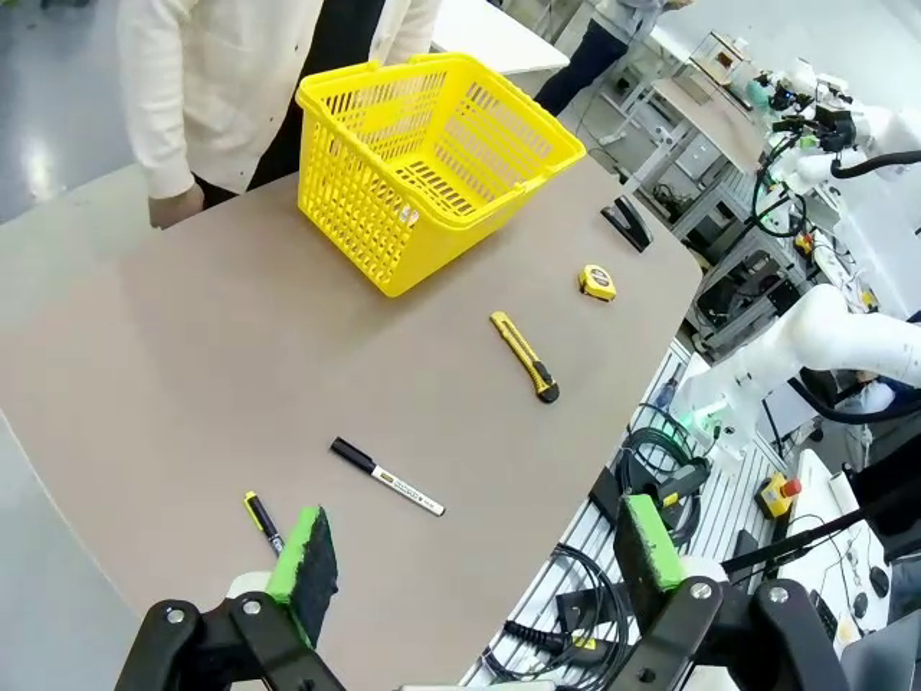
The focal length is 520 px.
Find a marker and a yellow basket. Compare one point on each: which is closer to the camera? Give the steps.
Marker: pixel (343, 449), depth ≈ 51.6 cm
Yellow basket: pixel (423, 151), depth ≈ 82.1 cm
Compare the depths: 51.6 < 82.1
Answer: marker
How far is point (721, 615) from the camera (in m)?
0.087
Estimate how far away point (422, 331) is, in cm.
65.1
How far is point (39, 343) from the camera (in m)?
0.420
